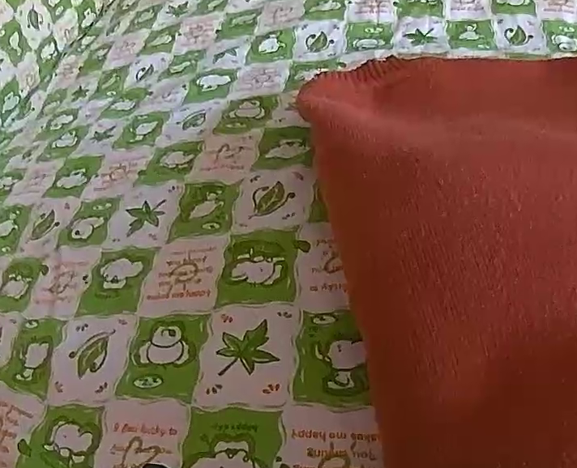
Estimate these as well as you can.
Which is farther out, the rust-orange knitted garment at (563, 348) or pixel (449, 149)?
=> Pixel (449, 149).
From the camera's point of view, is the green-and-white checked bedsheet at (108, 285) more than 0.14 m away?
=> Yes.
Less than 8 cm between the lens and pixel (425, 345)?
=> No.
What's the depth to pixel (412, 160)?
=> 21 cm.
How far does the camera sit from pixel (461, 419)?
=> 13 cm.
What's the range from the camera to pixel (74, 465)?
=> 19 cm.
